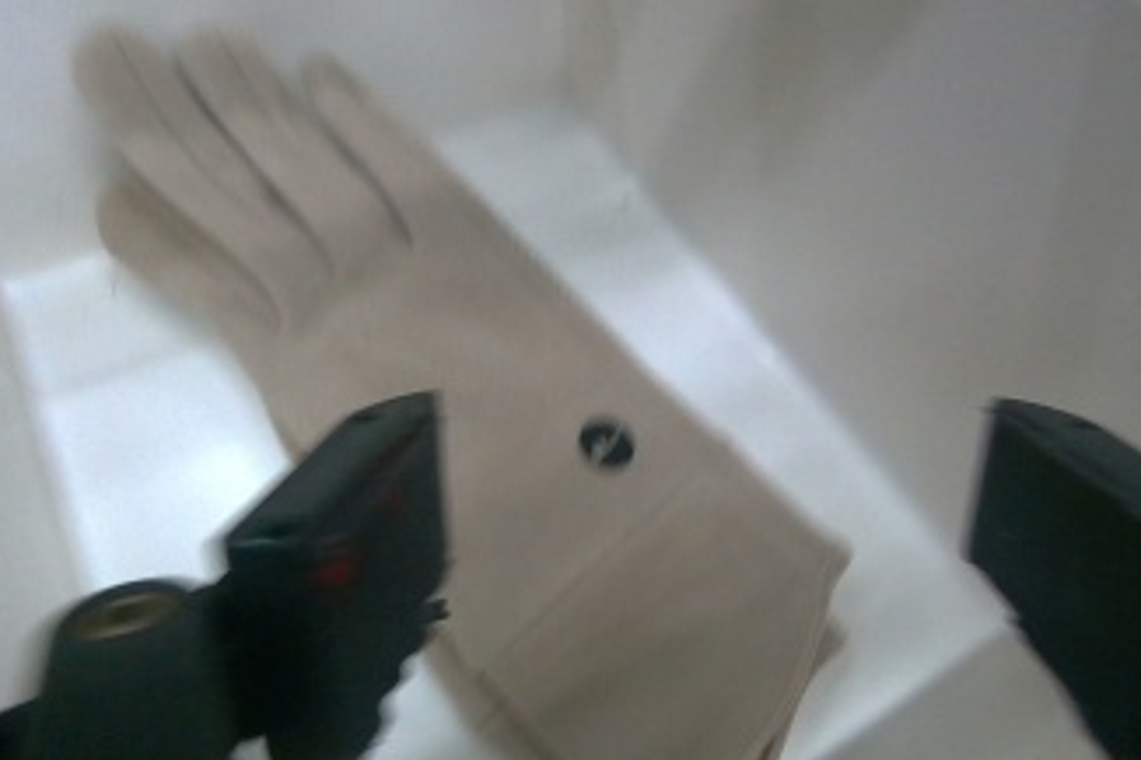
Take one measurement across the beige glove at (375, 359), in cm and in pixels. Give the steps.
Actual span ~ 24.6 cm
Edges: (75, 66), (774, 747)
Span in the image = sqrt((774 - 75)**2 + (747 - 66)**2) = 976 px
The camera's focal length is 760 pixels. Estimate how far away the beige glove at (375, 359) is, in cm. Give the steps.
Distance from the camera = focal length * actual span / span in the image = 760 * 24.6 / 976 = 19.2 cm
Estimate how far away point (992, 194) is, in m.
0.164
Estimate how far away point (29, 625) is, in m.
0.163
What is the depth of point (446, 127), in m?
0.282
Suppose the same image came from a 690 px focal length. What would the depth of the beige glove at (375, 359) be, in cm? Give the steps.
Distance from the camera = focal length * actual span / span in the image = 690 * 24.6 / 976 = 17.4 cm
